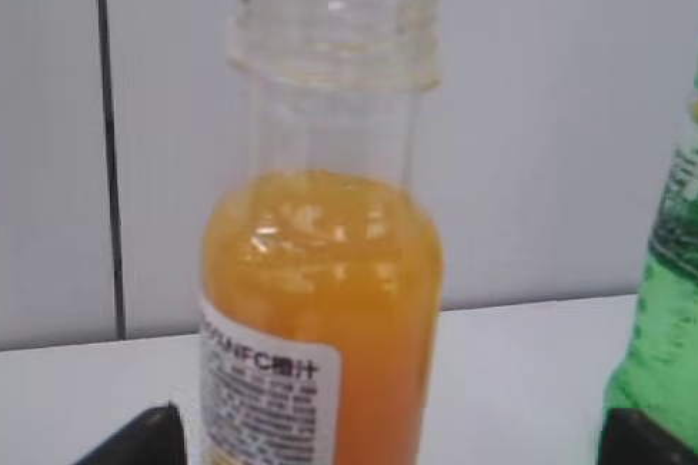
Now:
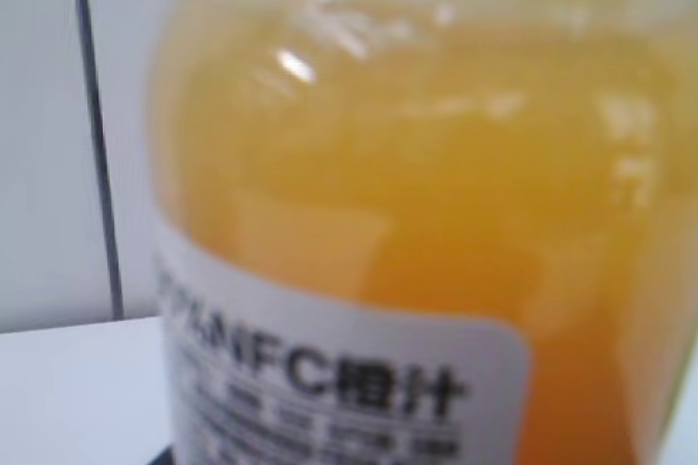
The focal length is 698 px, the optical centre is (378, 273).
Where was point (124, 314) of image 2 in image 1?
[126, 336]
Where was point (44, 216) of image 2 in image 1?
[68, 260]
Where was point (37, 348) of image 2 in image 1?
[59, 358]
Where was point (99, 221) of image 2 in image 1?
[108, 264]
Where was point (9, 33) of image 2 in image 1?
[53, 133]
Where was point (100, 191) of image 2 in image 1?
[111, 243]
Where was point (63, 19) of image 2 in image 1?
[92, 124]
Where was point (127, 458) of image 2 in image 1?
hidden
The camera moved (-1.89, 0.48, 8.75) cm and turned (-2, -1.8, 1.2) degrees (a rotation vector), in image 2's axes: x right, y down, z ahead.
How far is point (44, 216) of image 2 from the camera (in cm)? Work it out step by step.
Same point in image 1: (68, 260)
Lens distortion: small
Without the rotation = (68, 260) rotated by (2, 1.8, -1.2) degrees = (93, 242)
Parallax in x = 93 - 44 = 49 px
Pixels from centre = 93 - 378 = -285 px
Depth = (focal length × move right - pixels from centre × move ahead) / parallax = (698 × (-1.89) - (-285) × 8.75) / 49 = (-1319.22 - (-2493.75)) / 49 = 1174.53 / 49 = 24.0 cm
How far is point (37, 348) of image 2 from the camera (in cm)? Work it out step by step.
Same point in image 1: (59, 358)
Lens distortion: small
Without the rotation = (59, 358) rotated by (2, 1.8, -1.2) degrees = (88, 339)
Parallax in x = 88 - 37 = 51 px
Pixels from centre = 88 - 378 = -290 px
Depth = (focal length × move right - pixels from centre × move ahead) / parallax = (698 × (-1.89) - (-290) × 8.75) / 51 = (-1319.22 - (-2537.5)) / 51 = 1218.28 / 51 = 23.9 cm
